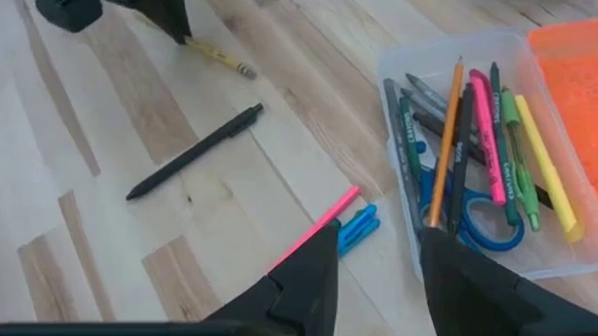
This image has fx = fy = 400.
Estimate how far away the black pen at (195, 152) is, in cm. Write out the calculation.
Real span ≈ 14.4 cm
Opposite edges: (126, 198), (262, 108)
Span in pixels = √((262 − 126)² + (198 − 108)²) = 163 px
Distance from the camera = focal length × real span ÷ span in pixels = 400 × 14.4 ÷ 163 = 35.3 cm
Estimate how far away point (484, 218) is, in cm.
30.9
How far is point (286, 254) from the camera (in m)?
0.32
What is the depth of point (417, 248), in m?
0.28
